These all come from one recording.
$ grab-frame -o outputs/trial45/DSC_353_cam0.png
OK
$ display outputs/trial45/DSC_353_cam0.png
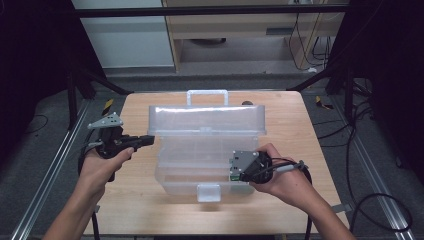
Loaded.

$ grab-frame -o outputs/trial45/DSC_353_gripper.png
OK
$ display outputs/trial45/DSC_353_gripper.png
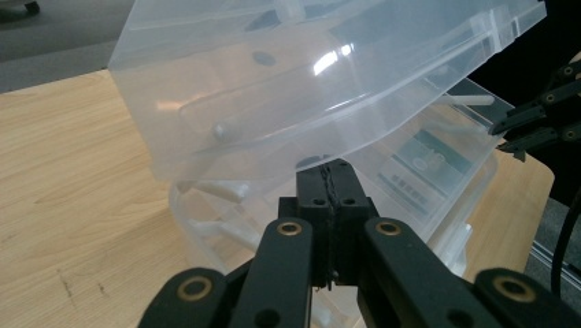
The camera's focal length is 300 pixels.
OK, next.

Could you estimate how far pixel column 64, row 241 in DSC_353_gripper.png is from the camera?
27.8 centimetres

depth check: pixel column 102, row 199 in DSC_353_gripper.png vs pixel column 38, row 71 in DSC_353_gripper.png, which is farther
Pixel column 38, row 71 in DSC_353_gripper.png

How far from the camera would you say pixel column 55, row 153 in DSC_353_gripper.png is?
33.6 centimetres

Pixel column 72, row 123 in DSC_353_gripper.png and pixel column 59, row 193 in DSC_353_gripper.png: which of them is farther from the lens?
Pixel column 72, row 123 in DSC_353_gripper.png

